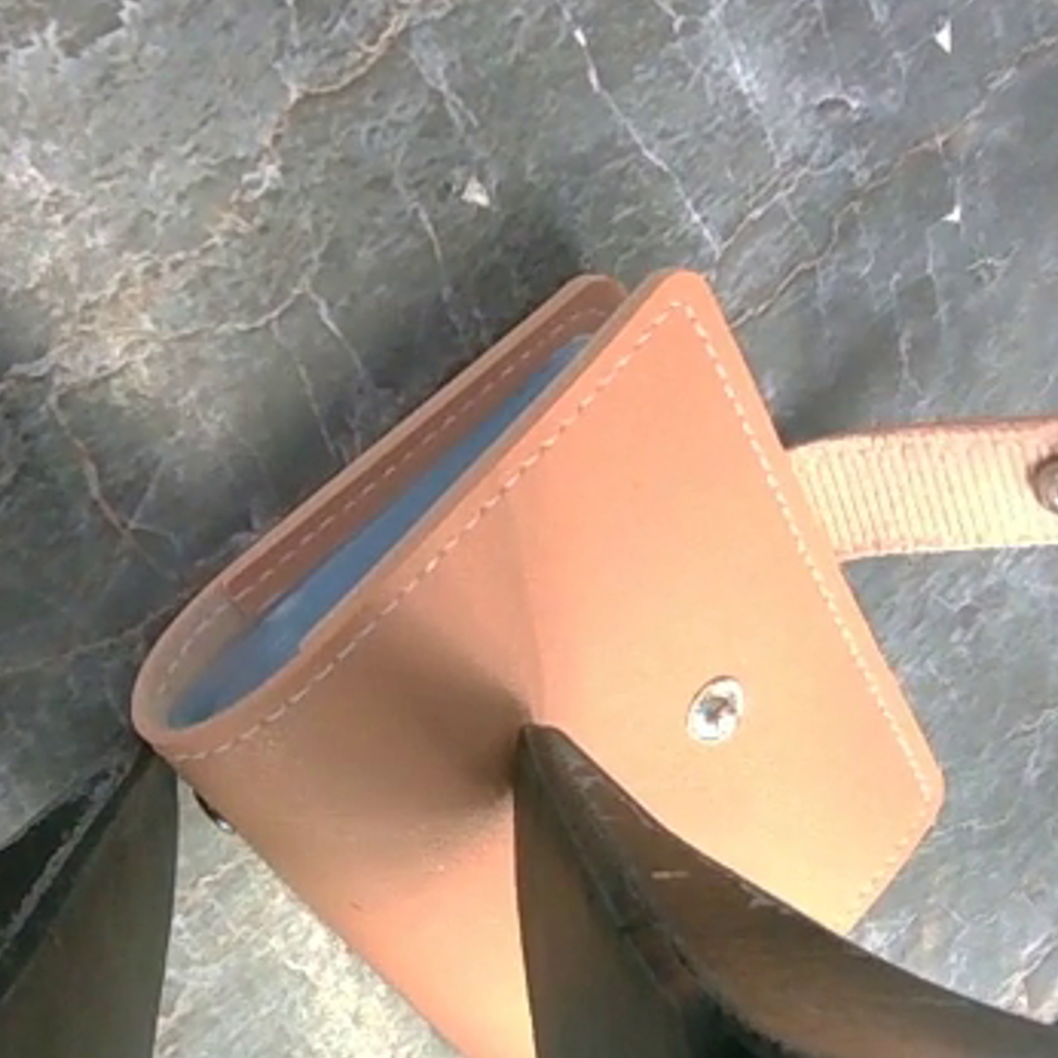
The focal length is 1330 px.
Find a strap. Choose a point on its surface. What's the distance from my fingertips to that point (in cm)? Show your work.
Where the fingertips would meet: pixel (337, 764), depth ≈ 14.9 cm
Strap: pixel (921, 487), depth ≈ 16.6 cm
Ahead = object depth - fingertip depth = 16.6 - 14.9 = 1.7 cm
Right of the fingertips ≈ 7.4 cm
Down from the fingertips ≈ -3.3 cm
Straight-line distance = √(ahead² + right² + down²) = √(1.7² + 7.4² + (-3.3)²) = 8.3 cm
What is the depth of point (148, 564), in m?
0.143
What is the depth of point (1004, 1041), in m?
0.065
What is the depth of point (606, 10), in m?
0.144
